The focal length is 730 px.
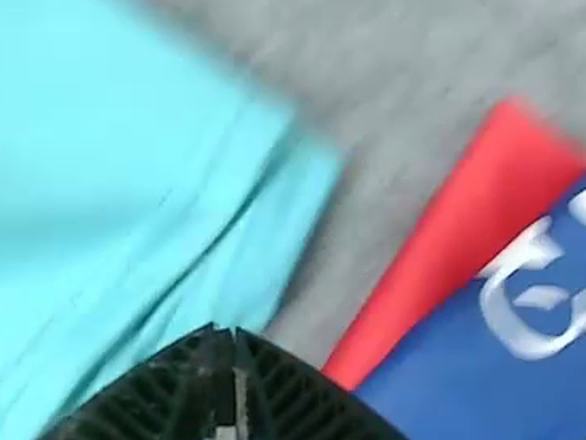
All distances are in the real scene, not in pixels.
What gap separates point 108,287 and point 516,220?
0.123m

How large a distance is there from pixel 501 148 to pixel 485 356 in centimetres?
6.3

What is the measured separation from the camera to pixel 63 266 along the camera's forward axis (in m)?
0.204

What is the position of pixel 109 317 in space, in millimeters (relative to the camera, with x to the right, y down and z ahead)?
(-51, 27, 200)

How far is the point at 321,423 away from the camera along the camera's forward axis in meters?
0.106

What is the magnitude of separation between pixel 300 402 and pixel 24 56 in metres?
0.136

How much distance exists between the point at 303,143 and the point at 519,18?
77mm

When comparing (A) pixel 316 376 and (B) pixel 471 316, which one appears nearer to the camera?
(A) pixel 316 376

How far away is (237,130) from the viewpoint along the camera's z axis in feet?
0.663

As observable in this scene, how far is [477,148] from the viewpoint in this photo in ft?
0.729

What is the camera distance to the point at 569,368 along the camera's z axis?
206 mm

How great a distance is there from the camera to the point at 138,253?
0.202 meters

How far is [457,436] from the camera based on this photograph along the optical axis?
0.203m

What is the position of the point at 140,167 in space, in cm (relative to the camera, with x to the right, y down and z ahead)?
(-4.3, -1.5, 20.2)

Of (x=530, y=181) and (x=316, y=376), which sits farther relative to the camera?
(x=530, y=181)

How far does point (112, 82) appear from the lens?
7.91 inches

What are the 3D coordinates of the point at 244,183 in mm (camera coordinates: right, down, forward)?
(-13, -10, 201)

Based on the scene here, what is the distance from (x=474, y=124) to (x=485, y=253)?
0.133 feet

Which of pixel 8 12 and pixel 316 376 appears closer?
pixel 316 376

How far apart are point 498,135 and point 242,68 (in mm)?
79

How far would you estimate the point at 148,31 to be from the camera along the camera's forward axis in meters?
0.201
